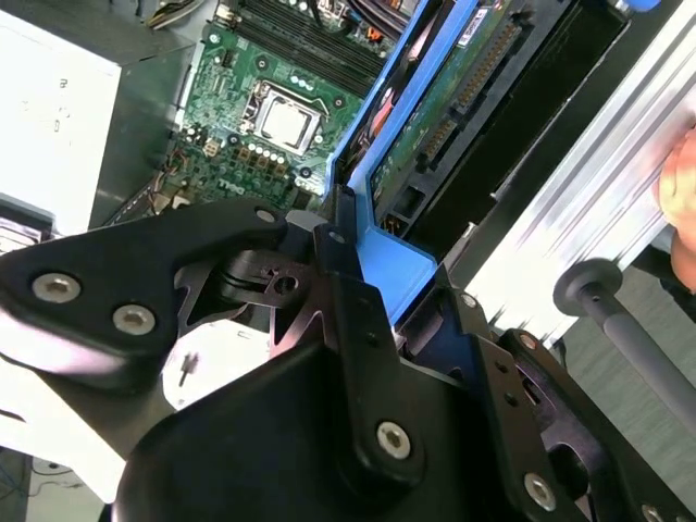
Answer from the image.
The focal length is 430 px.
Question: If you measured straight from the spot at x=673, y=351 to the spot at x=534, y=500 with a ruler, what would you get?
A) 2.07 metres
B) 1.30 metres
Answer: A

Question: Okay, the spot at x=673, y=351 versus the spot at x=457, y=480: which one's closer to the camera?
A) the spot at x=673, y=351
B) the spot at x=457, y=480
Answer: B

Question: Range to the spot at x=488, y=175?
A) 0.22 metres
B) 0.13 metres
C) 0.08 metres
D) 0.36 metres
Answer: B

